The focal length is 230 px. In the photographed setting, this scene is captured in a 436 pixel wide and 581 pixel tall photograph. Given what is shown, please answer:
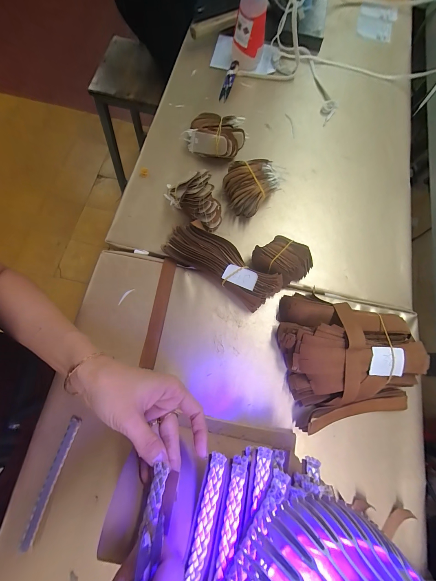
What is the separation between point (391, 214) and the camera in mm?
414

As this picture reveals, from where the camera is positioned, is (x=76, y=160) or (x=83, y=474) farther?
(x=76, y=160)

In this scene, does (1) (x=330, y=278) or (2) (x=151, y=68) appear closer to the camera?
(1) (x=330, y=278)

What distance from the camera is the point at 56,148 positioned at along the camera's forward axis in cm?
114.4

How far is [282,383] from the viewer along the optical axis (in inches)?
13.17

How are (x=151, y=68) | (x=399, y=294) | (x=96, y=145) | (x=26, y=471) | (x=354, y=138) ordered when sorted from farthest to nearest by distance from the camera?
(x=96, y=145)
(x=151, y=68)
(x=354, y=138)
(x=399, y=294)
(x=26, y=471)

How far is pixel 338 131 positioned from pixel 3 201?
1.519 metres

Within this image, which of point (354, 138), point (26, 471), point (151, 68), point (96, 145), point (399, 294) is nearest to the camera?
point (26, 471)

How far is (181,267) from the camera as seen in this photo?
0.375 m

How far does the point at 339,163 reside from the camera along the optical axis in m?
0.438

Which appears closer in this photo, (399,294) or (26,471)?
(26,471)

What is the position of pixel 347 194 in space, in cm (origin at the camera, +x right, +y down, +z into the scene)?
(23.8, -17.6, 42.1)

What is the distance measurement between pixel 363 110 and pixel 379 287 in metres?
0.374

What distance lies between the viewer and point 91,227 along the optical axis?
1.076 metres

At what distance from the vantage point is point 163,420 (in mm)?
229

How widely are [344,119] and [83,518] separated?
0.783m

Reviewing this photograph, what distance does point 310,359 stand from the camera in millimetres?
297

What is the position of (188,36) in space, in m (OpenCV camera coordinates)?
(-0.059, -0.509, 0.459)

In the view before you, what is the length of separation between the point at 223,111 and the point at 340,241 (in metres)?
0.351

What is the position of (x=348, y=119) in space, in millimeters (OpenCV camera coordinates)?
(265, -347, 465)

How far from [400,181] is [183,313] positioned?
0.471 meters

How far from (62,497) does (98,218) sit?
42.04 inches

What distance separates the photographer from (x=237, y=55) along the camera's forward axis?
0.451 m
